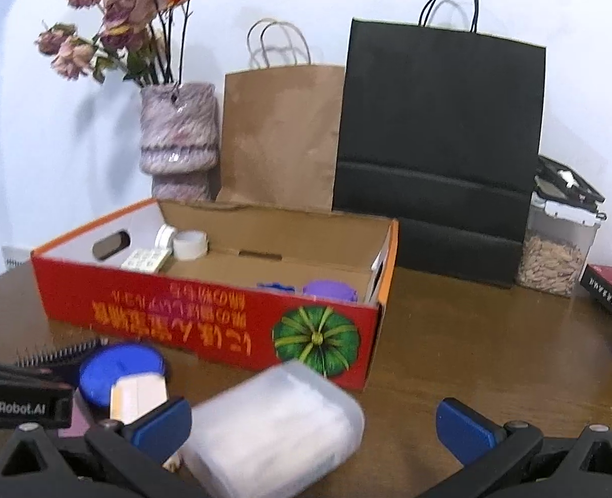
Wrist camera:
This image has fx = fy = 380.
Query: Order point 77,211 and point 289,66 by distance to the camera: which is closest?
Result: point 289,66
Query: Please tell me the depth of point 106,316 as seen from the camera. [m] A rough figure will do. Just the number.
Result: 0.29
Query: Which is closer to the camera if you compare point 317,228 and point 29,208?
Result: point 317,228
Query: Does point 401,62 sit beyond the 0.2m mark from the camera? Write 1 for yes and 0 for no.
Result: 1
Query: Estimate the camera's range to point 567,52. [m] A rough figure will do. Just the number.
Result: 0.41
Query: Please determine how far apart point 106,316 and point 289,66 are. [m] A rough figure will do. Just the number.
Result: 0.43
